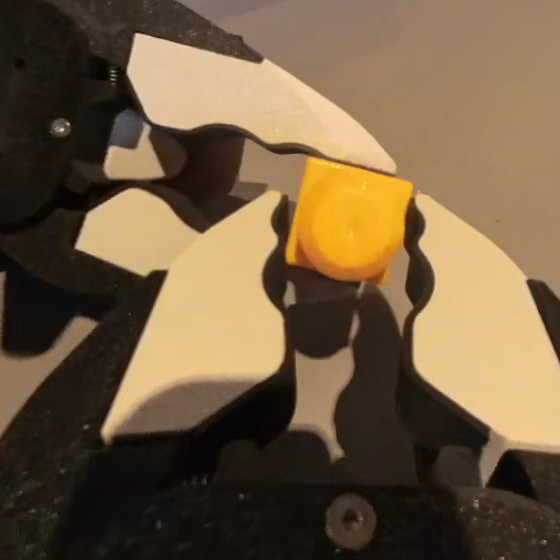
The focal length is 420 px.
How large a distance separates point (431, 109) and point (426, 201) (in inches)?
7.98

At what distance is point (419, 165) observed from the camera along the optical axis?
0.827 feet

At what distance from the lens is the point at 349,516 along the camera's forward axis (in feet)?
0.18

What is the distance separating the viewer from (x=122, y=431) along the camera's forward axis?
0.226ft

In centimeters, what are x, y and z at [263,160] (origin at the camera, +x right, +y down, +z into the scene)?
(-1.0, -8.0, 27.5)

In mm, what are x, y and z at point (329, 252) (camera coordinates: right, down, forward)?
(12, -7, 102)

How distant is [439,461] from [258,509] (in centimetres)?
2.4

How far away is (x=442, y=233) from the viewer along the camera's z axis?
98mm

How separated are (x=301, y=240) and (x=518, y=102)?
0.835 feet

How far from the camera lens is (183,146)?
17.2cm

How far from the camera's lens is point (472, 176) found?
24.1 cm

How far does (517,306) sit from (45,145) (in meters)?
0.14

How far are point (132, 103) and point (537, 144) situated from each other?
0.24 m

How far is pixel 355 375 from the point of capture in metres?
0.20

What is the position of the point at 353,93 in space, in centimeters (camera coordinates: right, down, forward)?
(5.5, -13.9, 29.4)

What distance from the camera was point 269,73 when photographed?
129 millimetres

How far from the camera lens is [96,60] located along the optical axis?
5.44 inches

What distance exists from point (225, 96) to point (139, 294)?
0.242 feet
